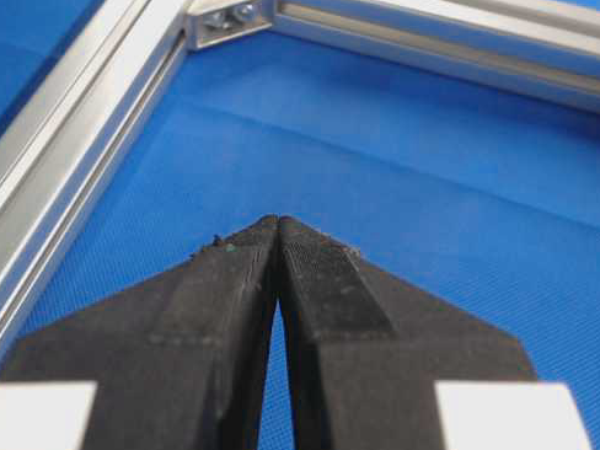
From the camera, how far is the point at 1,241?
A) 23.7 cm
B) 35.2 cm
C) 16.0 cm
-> A
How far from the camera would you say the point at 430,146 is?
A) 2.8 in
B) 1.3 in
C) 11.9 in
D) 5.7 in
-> C
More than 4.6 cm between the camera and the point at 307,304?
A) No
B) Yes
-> B
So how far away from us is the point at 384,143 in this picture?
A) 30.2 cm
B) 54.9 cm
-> A
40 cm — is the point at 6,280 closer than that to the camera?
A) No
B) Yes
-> B
